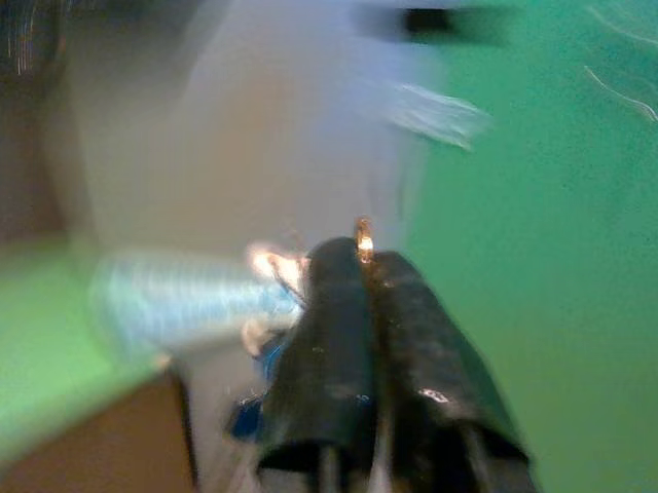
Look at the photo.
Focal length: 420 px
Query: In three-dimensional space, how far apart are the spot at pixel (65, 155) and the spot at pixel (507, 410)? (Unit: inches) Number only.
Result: 38
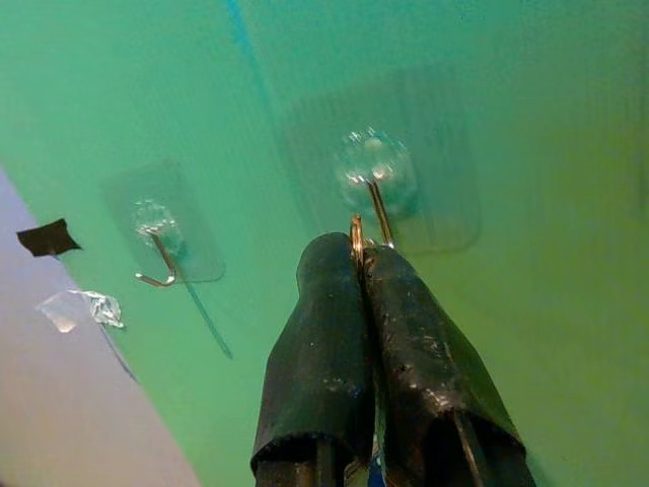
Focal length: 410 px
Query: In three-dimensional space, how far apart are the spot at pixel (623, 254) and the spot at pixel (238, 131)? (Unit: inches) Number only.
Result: 5
